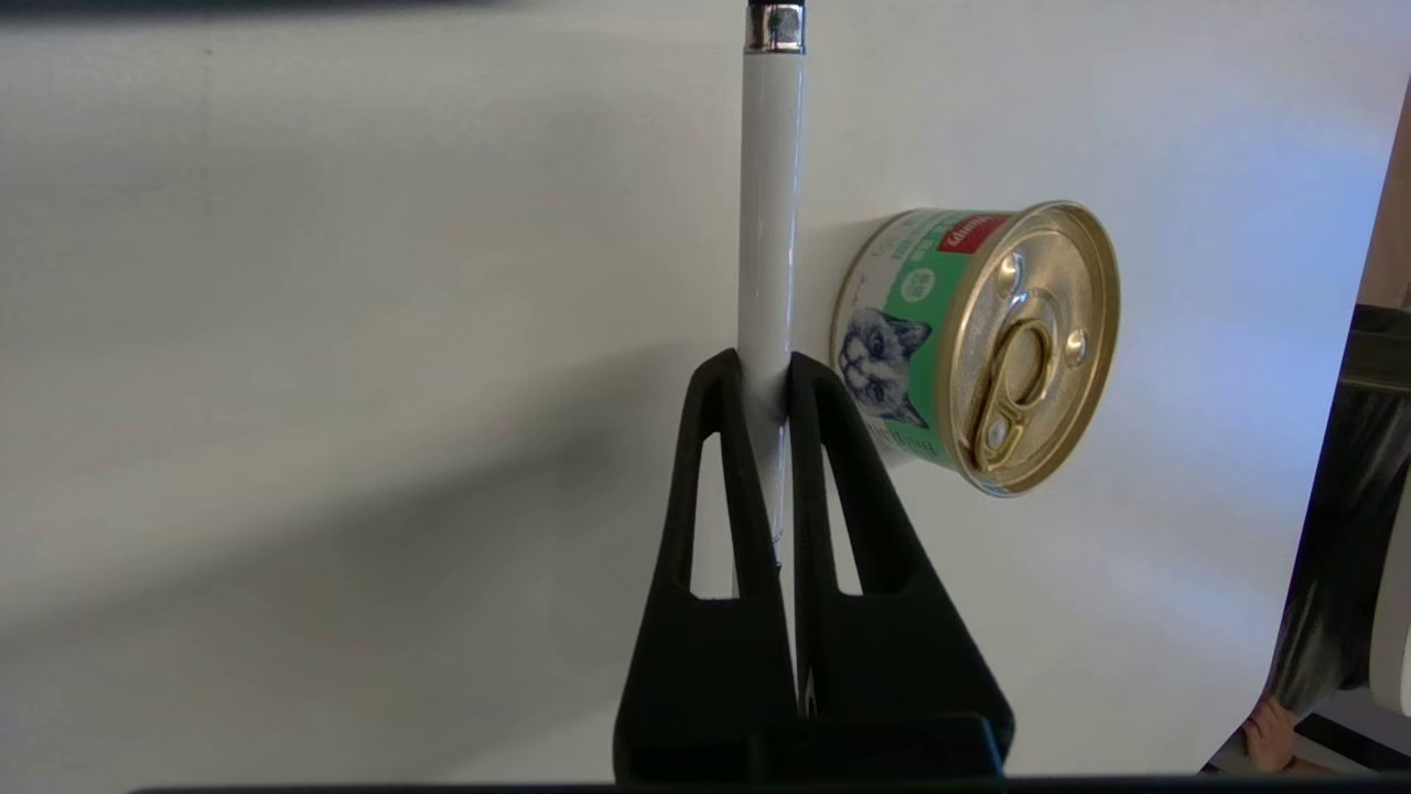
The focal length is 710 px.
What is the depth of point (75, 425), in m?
0.095
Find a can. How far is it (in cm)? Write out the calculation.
Pixel: (972, 343)
Endpoints: (917, 457), (1034, 206)
Size in pixels = √((1034 - 917)² + (457 - 206)²) = 277 px
Real size ≈ 6.0 cm
Distance = focal length · real size / size in pixels = 710 · 6.0 / 277 = 15.4 cm
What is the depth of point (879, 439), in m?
0.190
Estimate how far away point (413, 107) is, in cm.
11.1
